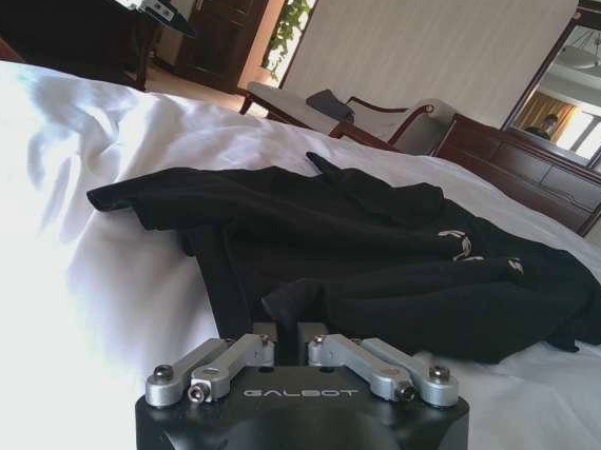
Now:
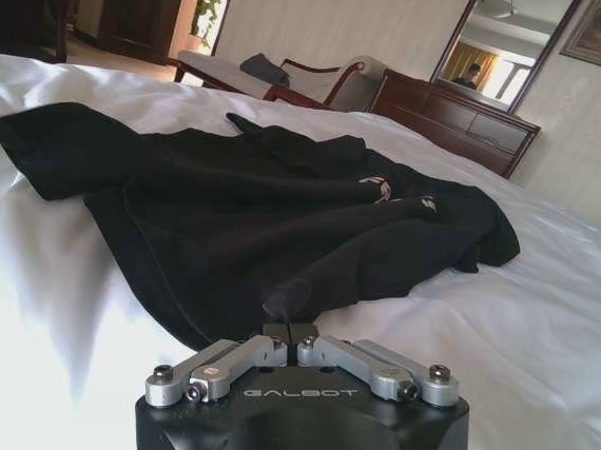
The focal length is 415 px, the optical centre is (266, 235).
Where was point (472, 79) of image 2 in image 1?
[547, 129]
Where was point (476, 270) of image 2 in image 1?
[575, 349]
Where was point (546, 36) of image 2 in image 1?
out of view
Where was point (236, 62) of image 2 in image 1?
[303, 96]
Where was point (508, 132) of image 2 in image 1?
[586, 188]
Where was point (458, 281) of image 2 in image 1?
[556, 361]
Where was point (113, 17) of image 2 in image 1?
[191, 47]
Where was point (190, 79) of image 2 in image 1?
[256, 109]
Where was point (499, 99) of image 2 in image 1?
[575, 152]
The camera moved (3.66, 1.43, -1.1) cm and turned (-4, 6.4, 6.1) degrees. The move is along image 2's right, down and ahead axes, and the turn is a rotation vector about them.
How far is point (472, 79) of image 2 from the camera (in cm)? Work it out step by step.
Same point in image 1: (547, 129)
Lens distortion: small
Without the rotation = (547, 129) rotated by (4, -6.4, -6.1) degrees = (476, 80)
Disparity in x = 476 - 472 = 4 px, too small to triangulate
Depth by eye ≈ 325.6 cm
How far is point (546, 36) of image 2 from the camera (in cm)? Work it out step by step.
Same point in image 1: out of view, so can't triangulate
Depth by eye ≈ 294.0 cm
